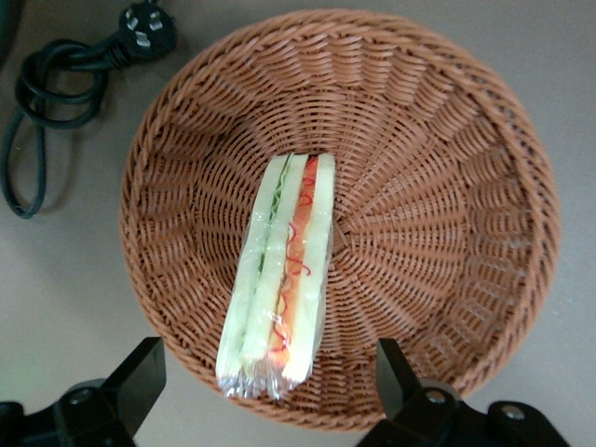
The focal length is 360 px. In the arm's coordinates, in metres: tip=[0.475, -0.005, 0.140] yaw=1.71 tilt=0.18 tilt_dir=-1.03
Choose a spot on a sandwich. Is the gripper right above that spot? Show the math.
Sandwich: at (280, 270)
Going straight down, the gripper lands at: (290, 305)
Gap right in the picture ≈ -0.008 m
Gap up in the picture ≈ 0.015 m
Picture right, in the arm's axes = (cos(yaw), sin(yaw)) = (cos(1.71), sin(1.71)) = (-0.139, 0.990)
Picture up, in the arm's axes = (-sin(yaw), cos(yaw)) = (-0.990, -0.139)
Move = gap right · picture right + gap up · picture up = -0.008 · (-0.139, 0.990) + 0.015 · (-0.990, -0.139) = (-0.014, -0.010) m
Target = tip + move = (0.475, -0.005) + (-0.014, -0.010) = (0.461, -0.015) m
Length of the move = √((-0.014)² + (-0.010)²) = 0.017 m
Lined up (within 0.02 m)? 0.017 < 0.02, so yes
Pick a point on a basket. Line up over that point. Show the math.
Basket: at (447, 186)
Going straight down, the gripper lands at: (290, 305)
Gap right in the picture ≈ 0.099 m
Gap up in the picture ≈ 0.057 m
Picture right, in the arm's axes = (cos(yaw), sin(yaw)) = (cos(1.71), sin(1.71)) = (-0.139, 0.990)
Picture up, in the arm's axes = (-sin(yaw), cos(yaw)) = (-0.990, -0.139)
Move = gap right · picture right + gap up · picture up = 0.099 · (-0.139, 0.990) + 0.057 · (-0.990, -0.139) = (-0.070, 0.090) m
Target = tip + move = (0.475, -0.005) + (-0.070, 0.090) = (0.405, 0.085) m
Length of the move = √((-0.070)² + 0.090²) = 0.114 m
Already lined up (within 0.02 m)? 0.114 ≥ 0.02, so no
